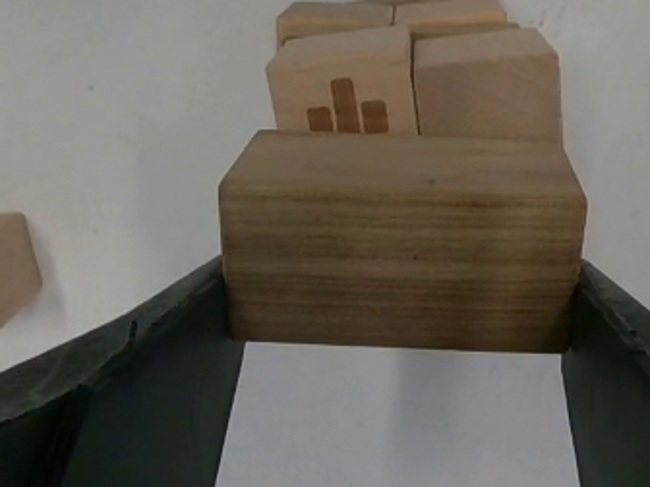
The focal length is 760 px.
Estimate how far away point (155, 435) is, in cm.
10.0
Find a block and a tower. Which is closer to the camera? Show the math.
Block: pixel (399, 238), depth ~ 13.0 cm
Tower: pixel (414, 58), depth ~ 16.3 cm
Comparison: 13.0 < 16.3
Closer to the camera: block
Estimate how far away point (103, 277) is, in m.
0.27
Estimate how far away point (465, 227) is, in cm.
12.9
